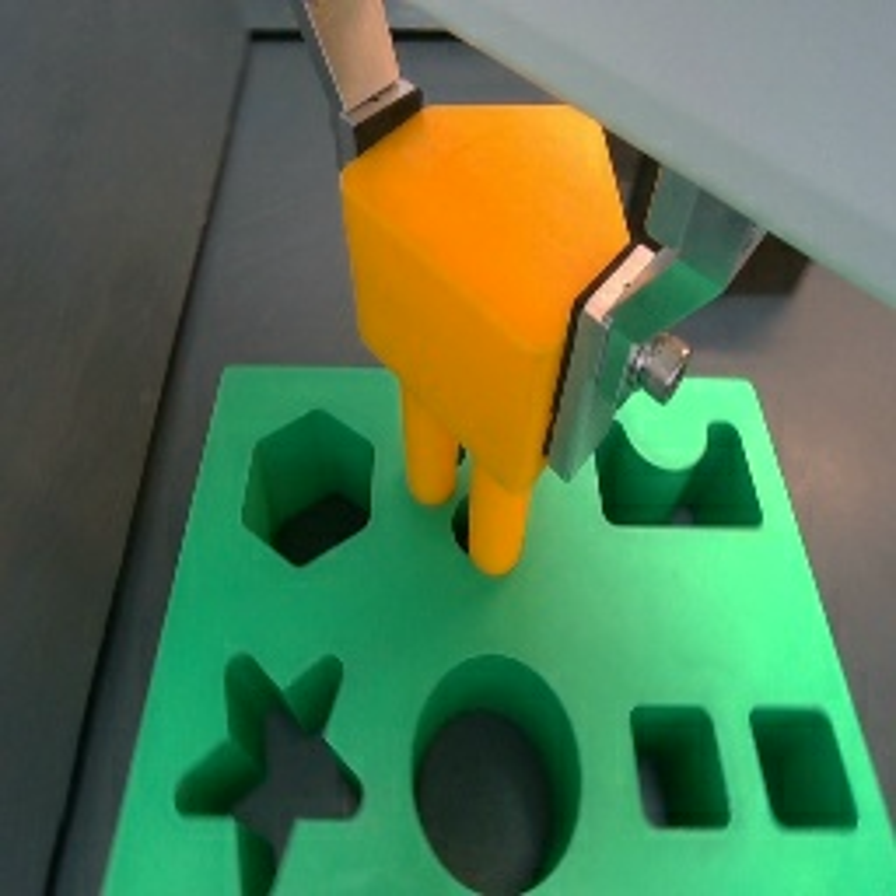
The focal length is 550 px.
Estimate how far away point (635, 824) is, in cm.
16.2
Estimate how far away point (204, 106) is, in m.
0.368
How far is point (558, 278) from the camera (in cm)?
11.4
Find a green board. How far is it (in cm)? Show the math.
Pixel: (659, 642)
Opposite edges: (166, 631), (827, 631)
Span in the image = 827 - 166 = 661 px
Actual span ≈ 22.8 cm
Distance = focal length × actual span / span in the image = 550 × 22.8 / 661 = 19.0 cm
